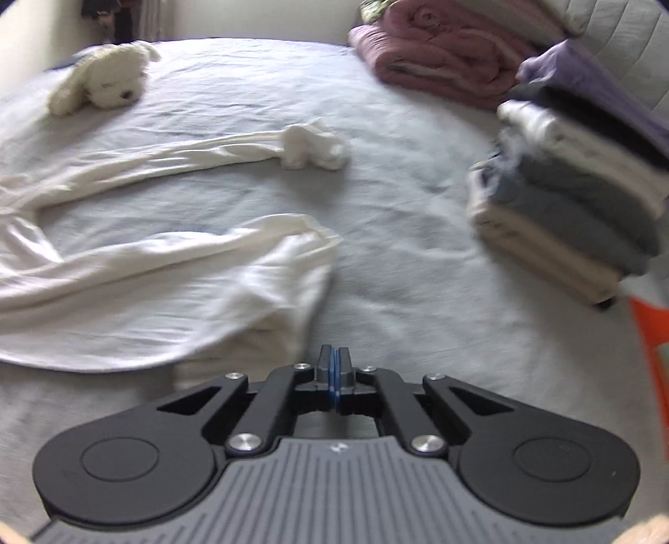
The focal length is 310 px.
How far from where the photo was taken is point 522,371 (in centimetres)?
18.3

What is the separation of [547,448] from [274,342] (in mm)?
123

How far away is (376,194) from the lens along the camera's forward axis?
11.42 inches

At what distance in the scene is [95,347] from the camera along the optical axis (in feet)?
0.451

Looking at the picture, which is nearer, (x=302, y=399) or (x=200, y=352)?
(x=302, y=399)

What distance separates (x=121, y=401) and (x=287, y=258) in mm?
126

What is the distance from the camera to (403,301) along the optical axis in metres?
0.207

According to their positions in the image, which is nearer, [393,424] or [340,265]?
[393,424]

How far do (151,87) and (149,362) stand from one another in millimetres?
587

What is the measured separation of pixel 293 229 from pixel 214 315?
9.3cm

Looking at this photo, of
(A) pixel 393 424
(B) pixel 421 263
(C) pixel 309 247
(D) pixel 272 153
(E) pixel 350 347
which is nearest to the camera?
(A) pixel 393 424

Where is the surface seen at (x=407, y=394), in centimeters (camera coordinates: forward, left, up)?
(8.0, -2.0, -3.2)

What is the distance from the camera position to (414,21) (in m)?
0.590

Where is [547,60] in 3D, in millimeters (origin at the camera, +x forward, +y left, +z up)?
(171, -184, 188)

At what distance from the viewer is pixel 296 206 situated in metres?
0.258

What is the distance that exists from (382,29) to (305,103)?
559 millimetres

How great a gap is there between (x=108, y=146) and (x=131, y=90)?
0.193m

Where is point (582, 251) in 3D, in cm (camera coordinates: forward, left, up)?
(22.8, -23.5, 2.5)

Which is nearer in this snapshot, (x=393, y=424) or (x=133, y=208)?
(x=393, y=424)

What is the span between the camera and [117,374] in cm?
13.4

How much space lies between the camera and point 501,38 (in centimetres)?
57.3

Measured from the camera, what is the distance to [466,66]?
645 millimetres

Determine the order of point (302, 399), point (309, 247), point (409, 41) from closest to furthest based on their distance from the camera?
point (302, 399) → point (309, 247) → point (409, 41)
